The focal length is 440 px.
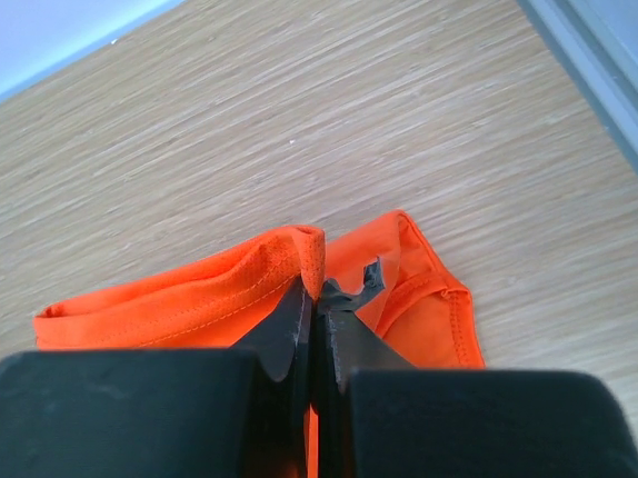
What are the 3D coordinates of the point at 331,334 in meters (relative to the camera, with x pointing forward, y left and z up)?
(0.094, -0.003, -0.021)

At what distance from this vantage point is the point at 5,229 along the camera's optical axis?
39.8cm

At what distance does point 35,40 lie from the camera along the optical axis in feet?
1.492

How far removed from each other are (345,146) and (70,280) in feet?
0.800

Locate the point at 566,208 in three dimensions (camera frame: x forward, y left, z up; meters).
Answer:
(0.246, -0.141, 0.017)

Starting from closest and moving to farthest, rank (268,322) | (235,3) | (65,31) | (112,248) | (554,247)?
1. (268,322)
2. (554,247)
3. (112,248)
4. (235,3)
5. (65,31)

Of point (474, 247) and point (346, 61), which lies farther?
point (346, 61)

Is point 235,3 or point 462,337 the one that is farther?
point 235,3

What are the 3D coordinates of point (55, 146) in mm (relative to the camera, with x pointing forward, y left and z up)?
(416, 253, 89)

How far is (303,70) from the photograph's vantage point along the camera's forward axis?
1.132ft

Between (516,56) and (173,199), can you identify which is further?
(173,199)

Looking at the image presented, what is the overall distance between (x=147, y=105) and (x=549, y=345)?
367mm

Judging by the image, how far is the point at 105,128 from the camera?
40.0cm

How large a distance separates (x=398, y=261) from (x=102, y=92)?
349 mm

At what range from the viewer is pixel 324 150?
313 millimetres

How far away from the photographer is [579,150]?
25.4cm

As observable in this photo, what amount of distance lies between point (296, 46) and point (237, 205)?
144 mm

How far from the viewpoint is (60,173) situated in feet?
1.310

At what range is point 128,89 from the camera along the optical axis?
1.341ft

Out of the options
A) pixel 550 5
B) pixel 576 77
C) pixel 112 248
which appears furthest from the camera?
pixel 112 248

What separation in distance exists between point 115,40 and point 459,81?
351mm

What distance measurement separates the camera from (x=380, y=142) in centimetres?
30.0

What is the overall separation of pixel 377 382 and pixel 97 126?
44.3cm
